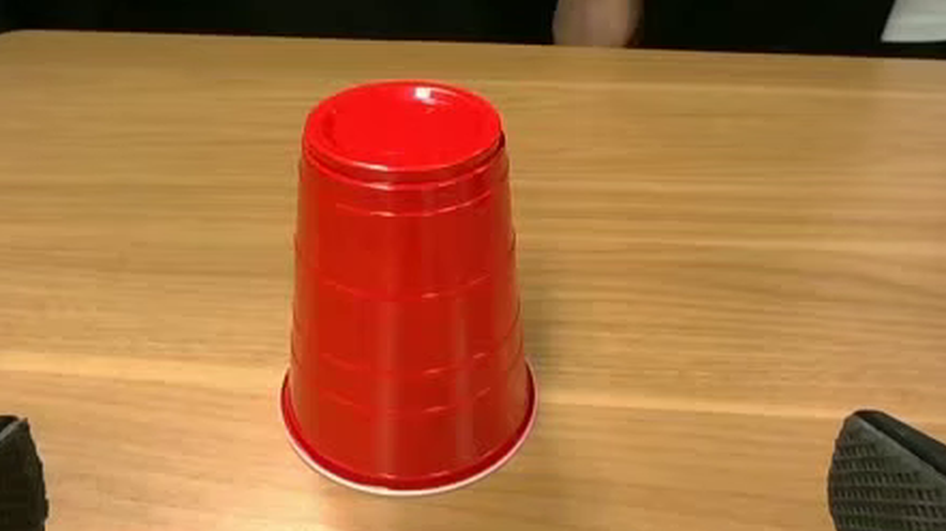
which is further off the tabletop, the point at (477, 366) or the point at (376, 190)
the point at (376, 190)
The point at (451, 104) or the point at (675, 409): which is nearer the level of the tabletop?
the point at (675, 409)
